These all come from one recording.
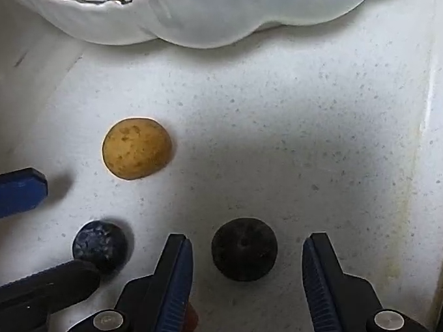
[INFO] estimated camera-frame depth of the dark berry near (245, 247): 13.0 centimetres
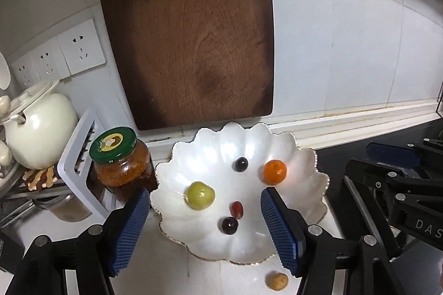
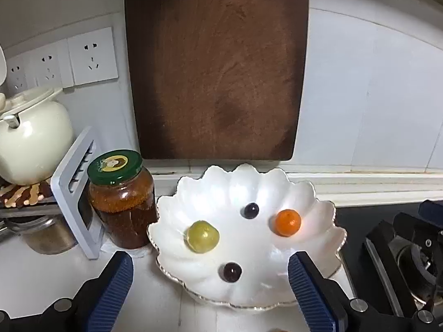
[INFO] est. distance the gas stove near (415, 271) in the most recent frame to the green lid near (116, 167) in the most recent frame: 47.6 centimetres
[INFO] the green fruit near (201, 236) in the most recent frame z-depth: 36.4 centimetres
